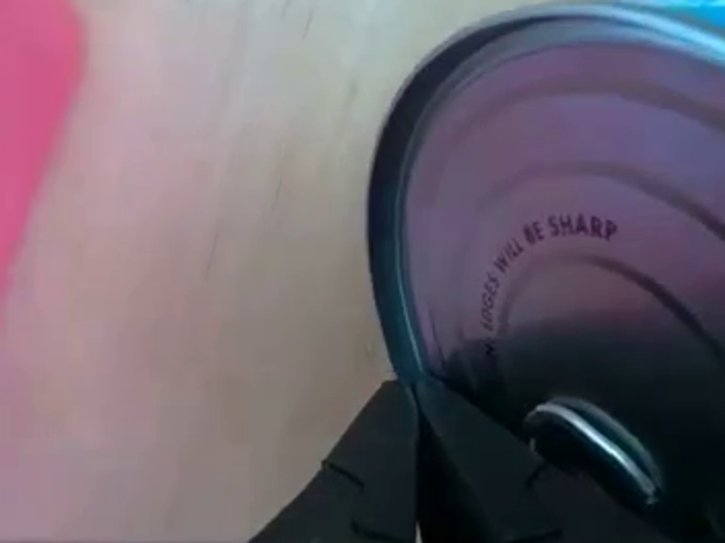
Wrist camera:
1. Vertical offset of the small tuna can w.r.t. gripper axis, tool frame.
Up 4.2 cm
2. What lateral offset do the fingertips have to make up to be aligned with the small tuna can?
Right 2.6 cm
